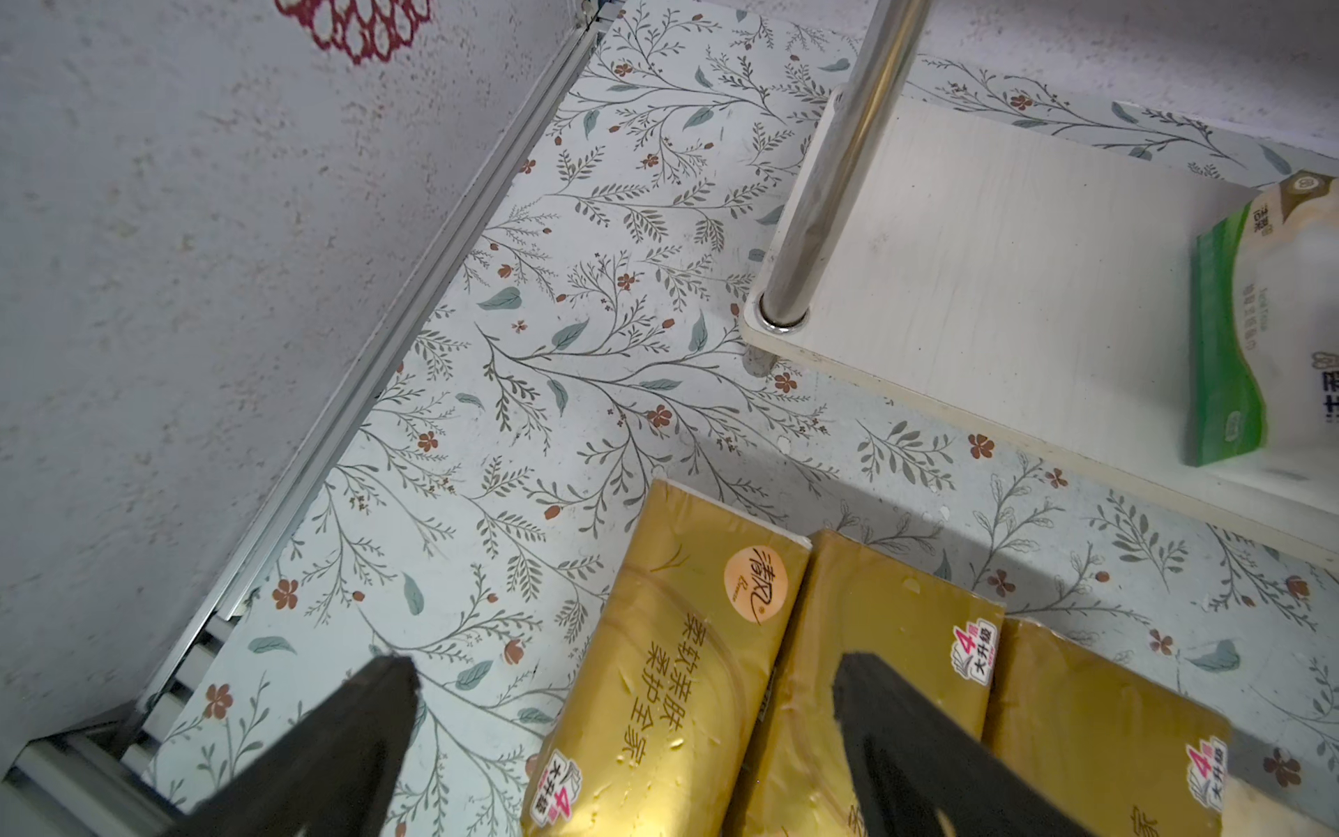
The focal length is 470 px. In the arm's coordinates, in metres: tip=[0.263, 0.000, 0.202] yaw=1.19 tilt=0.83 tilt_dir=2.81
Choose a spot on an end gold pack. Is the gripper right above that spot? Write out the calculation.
End gold pack: at (689, 579)
Going straight down, the gripper lands at: (650, 638)
Offset right in the picture ~ 0.018 m
Offset up in the picture ~ 0.023 m
Picture right, in the arm's axes = (cos(yaw), sin(yaw)) = (cos(1.19), sin(1.19)) = (0.372, 0.928)
Picture up, in the arm's axes = (-sin(yaw), cos(yaw)) = (-0.928, 0.372)
Move = offset right * picture right + offset up * picture up = 0.018 * (0.372, 0.928) + 0.023 * (-0.928, 0.372) = (-0.015, 0.025) m
New position = tip + move = (0.263, 0.000) + (-0.015, 0.025) = (0.248, 0.025) m
Distance to move = sqrt((-0.015)**2 + 0.025**2) = 0.029 m
Lined up (within 0.02 m)? 0.029 >= 0.02, so no
